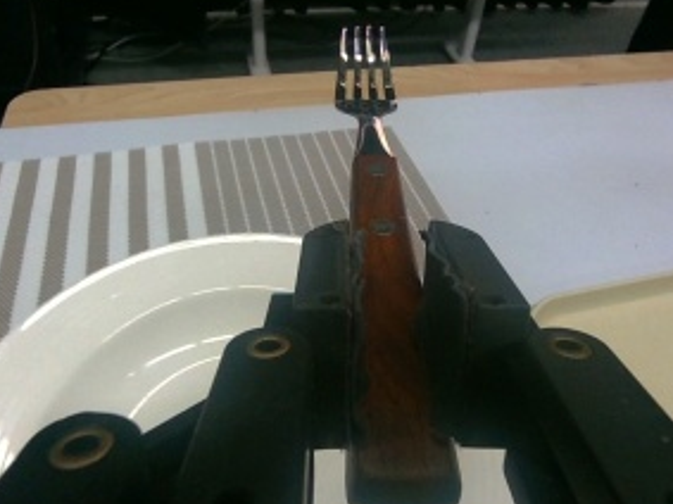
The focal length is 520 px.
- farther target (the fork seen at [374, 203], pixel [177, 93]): pixel [177, 93]
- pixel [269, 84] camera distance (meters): 0.479
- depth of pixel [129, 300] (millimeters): 234
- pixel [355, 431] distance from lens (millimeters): 82
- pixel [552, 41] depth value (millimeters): 1989
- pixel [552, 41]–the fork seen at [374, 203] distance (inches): 85.8
